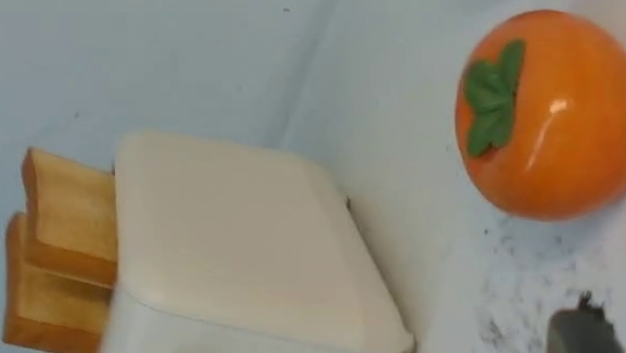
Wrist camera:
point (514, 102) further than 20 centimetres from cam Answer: Yes
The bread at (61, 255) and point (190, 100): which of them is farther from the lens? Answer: Point (190, 100)
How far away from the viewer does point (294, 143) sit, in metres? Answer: About 0.86 metres
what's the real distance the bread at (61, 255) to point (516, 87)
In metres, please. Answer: About 0.27 metres
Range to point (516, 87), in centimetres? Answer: About 38 centimetres
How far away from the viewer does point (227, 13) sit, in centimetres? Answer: About 80 centimetres
